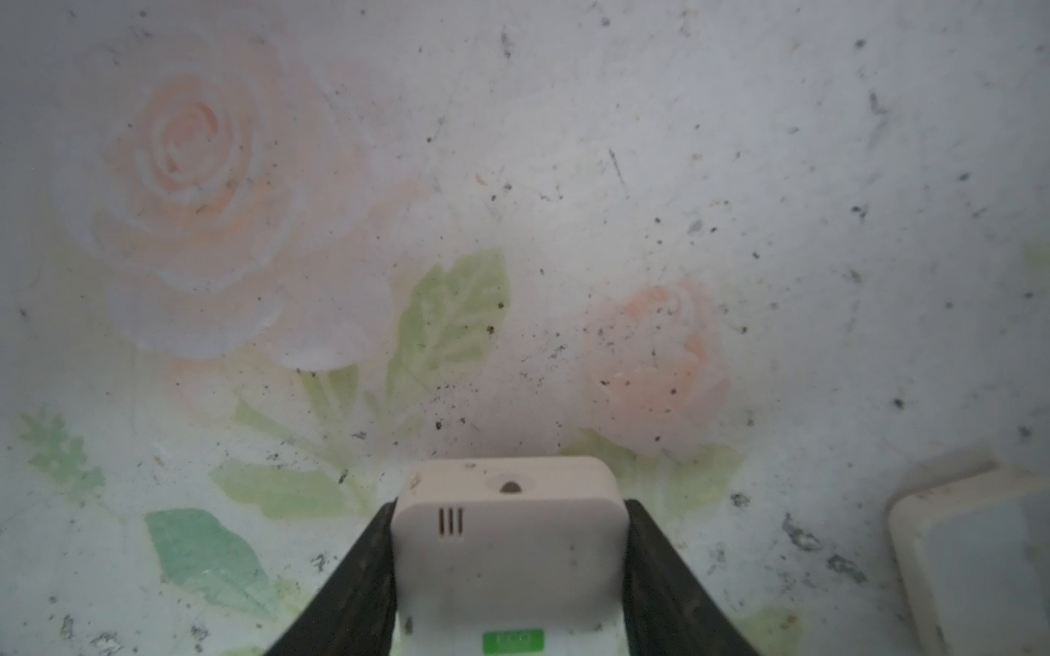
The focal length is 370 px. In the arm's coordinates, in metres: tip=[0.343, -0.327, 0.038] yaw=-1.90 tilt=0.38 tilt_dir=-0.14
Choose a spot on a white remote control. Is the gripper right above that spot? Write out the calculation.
White remote control: pixel (507, 545)
Where the gripper would land: (509, 528)
Error right in the image: about 0.000 m
Error up in the image: about 0.006 m, after correcting for the viewing angle (in raw pixels, the point is below the landing spot)
Image right, in the arm's axes = (cos(yaw), sin(yaw)) = (cos(-1.90), sin(-1.90)) = (-0.323, -0.946)
Image up, in the arm's axes = (-sin(yaw), cos(yaw)) = (0.946, -0.323)
Move = error right * image right + error up * image up = 0.000 * (-0.323, -0.946) + 0.006 * (0.946, -0.323) = (0.006, -0.002) m
Goal = tip + move = (0.343, -0.327) + (0.006, -0.002) = (0.349, -0.329) m
Distance to move = sqrt(0.006^2 + (-0.002)^2) = 0.006 m
Lined up (within 0.02 m)? 0.006 < 0.02, so yes
